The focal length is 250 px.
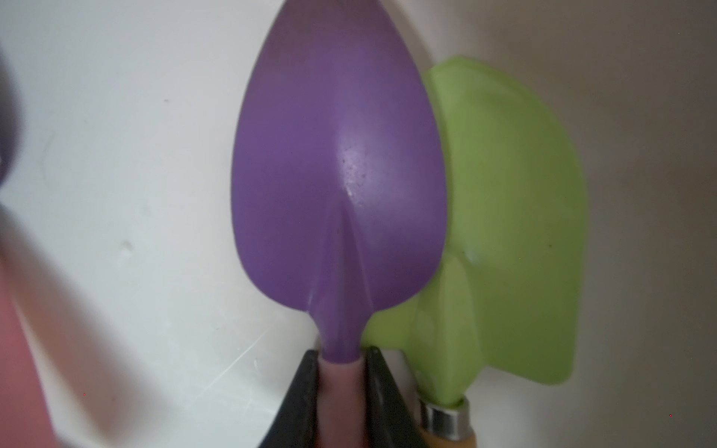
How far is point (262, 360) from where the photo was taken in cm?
9.7

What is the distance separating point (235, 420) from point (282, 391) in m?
0.02

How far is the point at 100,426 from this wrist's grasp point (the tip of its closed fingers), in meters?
0.10

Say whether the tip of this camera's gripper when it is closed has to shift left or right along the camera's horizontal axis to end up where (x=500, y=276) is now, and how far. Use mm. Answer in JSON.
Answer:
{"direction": "right", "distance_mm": 49}

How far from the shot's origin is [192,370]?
9.5 centimetres

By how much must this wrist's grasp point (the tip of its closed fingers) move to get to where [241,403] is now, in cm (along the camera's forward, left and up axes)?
(0.3, 4.3, -1.6)

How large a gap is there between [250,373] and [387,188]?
0.275 feet

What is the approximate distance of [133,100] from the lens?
3.43 inches

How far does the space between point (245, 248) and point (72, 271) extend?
0.227ft

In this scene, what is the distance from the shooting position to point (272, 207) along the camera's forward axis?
7.8 centimetres

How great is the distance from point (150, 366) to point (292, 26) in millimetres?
122

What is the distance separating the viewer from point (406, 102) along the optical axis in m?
0.07

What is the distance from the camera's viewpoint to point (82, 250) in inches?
3.57

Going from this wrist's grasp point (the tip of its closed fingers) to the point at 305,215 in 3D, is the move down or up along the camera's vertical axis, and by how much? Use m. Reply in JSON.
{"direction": "up", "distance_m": 0.052}

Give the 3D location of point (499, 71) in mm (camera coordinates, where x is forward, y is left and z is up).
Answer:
(76, -46, 42)

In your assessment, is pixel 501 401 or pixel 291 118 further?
pixel 501 401

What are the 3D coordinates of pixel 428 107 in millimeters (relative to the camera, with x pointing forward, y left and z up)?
(76, -24, 32)

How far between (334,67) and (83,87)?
89 millimetres

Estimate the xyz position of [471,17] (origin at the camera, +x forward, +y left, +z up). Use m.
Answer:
(0.081, -0.040, 0.062)

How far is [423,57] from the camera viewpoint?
0.271 ft

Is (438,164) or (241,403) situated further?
(241,403)

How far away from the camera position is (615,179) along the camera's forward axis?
0.09 metres

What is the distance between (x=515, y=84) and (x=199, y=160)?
10.5 centimetres

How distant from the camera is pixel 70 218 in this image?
0.09 metres
